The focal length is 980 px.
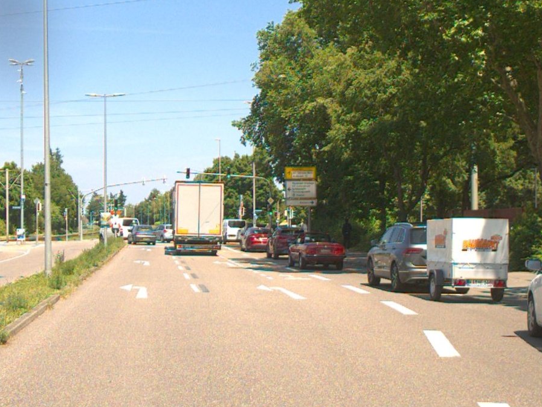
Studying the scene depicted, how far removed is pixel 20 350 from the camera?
466 inches

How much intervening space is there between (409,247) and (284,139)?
50512 millimetres

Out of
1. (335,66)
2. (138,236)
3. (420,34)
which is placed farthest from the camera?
(138,236)

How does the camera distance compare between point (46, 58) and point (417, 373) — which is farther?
point (46, 58)

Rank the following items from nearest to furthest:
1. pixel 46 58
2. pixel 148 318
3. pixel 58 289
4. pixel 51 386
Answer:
pixel 51 386
pixel 148 318
pixel 58 289
pixel 46 58

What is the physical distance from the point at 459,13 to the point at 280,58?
29.7 meters

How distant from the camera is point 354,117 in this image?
5077 centimetres

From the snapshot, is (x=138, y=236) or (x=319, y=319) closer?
(x=319, y=319)

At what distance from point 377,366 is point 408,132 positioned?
37.6m

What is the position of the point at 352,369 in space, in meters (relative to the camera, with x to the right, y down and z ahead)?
(0.86, 1.68, 10.45)

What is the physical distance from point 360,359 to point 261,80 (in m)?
51.0

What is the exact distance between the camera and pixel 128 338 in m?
13.1

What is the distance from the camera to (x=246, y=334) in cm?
1371

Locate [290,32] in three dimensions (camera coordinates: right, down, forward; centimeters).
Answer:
(124, -1042, 6316)

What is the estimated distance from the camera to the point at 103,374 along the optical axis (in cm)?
988

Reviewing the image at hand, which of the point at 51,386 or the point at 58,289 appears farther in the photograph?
the point at 58,289

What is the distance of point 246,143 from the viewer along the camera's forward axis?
228ft

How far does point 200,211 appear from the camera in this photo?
51001mm

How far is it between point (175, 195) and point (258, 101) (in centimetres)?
2081

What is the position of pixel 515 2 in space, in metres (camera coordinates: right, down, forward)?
(7.19, -5.66, 29.80)

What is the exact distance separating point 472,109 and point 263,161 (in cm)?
3671

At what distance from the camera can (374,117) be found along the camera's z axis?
5091cm

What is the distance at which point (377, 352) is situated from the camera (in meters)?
11.9
